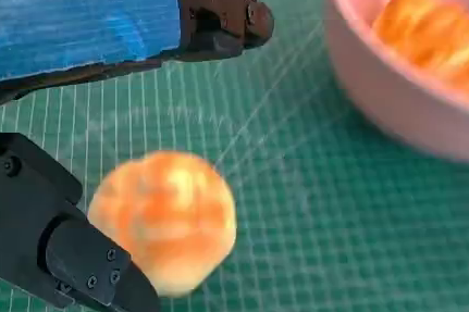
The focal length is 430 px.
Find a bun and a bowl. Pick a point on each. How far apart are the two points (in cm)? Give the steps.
Bun: pixel (165, 220), depth: about 20.8 cm
Bowl: pixel (412, 102), depth: about 20.8 cm
Gap across the image: about 13.4 cm
Depth gap = 20.8 - 20.8 = 0.0 cm
Straight-line distance = sqrt(gap across the image^2 + depth gap^2) = sqrt(13.4^2 + 0.0^2) = 13.4 cm
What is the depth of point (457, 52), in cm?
25.5
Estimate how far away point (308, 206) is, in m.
0.264
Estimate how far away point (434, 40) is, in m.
0.260
